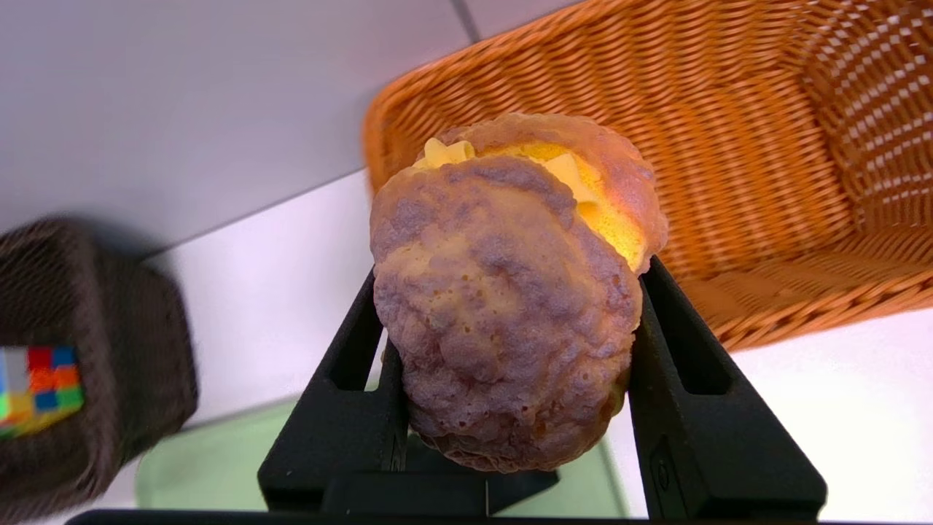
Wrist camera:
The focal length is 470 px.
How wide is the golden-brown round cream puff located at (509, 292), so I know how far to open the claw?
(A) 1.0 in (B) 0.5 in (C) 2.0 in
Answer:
(C)
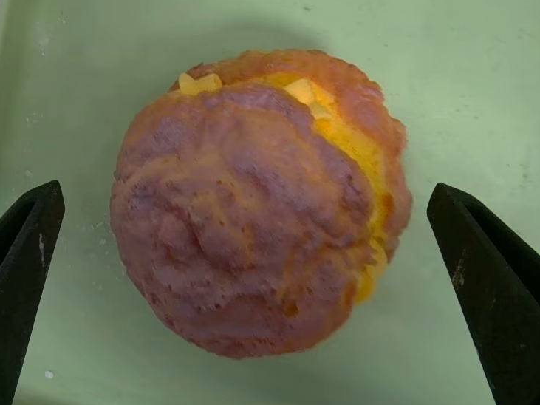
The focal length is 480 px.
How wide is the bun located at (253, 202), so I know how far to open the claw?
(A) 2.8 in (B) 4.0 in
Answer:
(A)
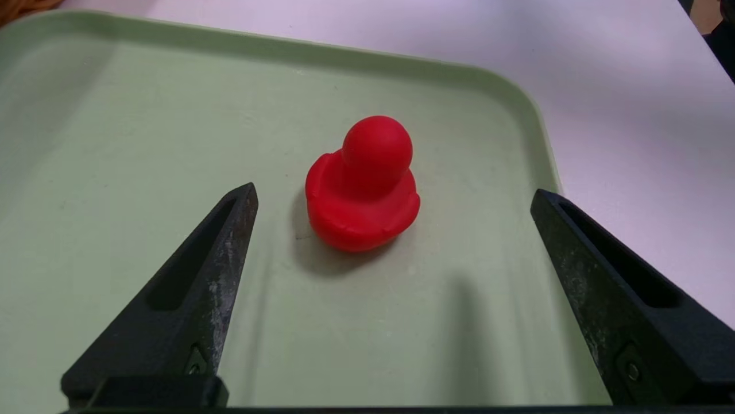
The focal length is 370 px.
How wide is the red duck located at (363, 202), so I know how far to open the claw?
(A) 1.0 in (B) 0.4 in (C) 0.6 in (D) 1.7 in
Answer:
(D)
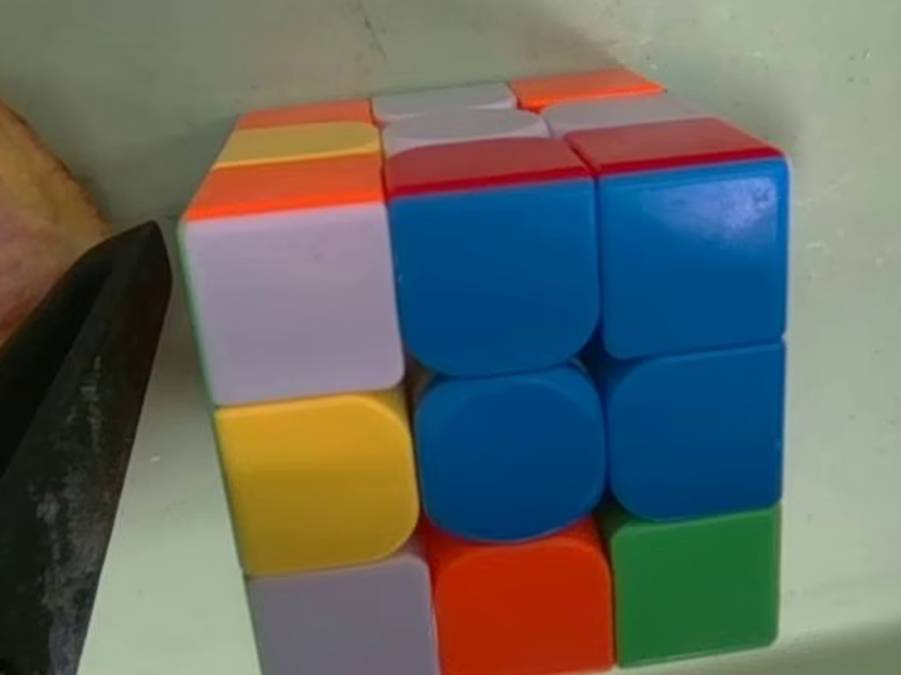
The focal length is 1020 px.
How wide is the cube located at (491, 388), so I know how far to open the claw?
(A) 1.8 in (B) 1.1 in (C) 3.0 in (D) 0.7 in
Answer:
(D)
